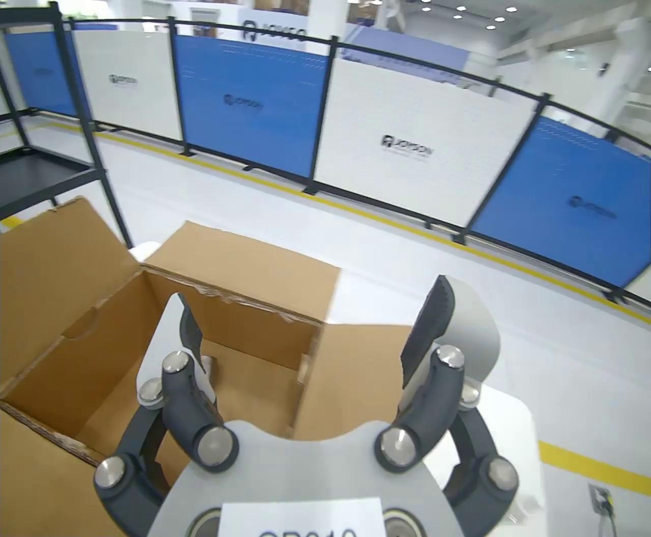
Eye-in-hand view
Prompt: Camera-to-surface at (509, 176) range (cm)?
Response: 188 centimeters.

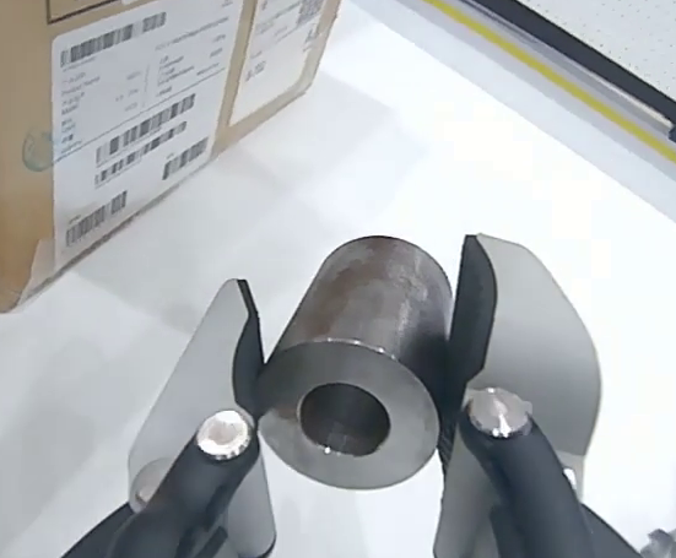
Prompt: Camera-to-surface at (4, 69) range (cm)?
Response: 16 centimeters.

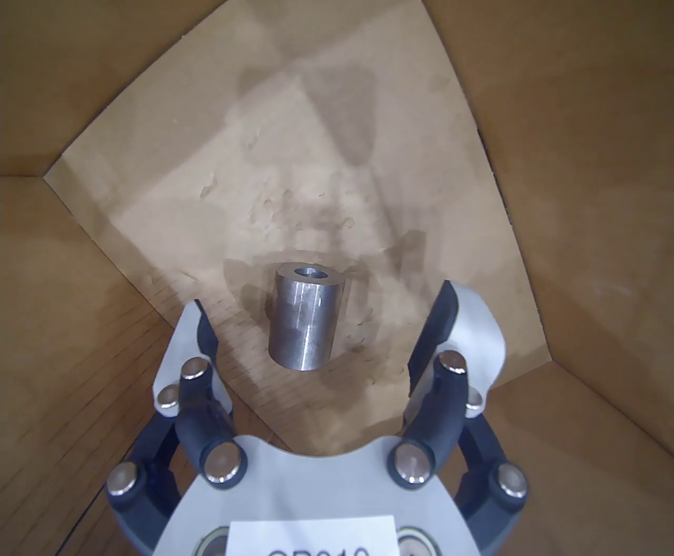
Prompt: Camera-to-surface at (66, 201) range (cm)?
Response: 14 centimeters.

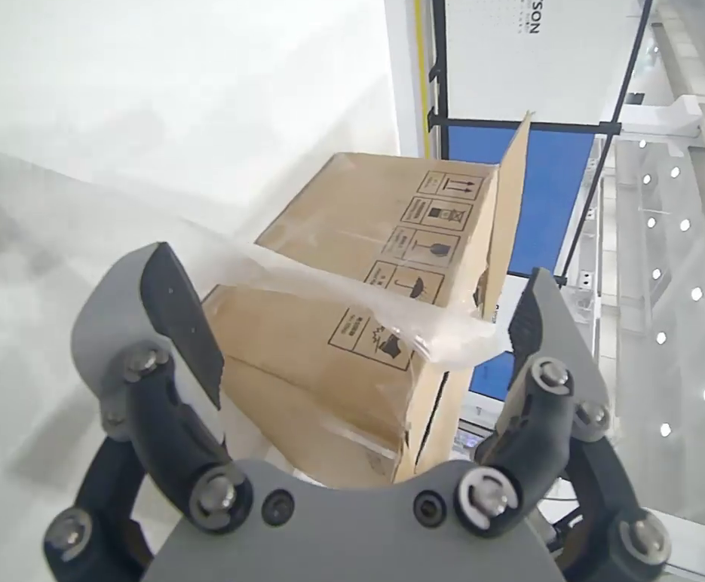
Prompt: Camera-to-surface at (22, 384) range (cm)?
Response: 17 centimeters.

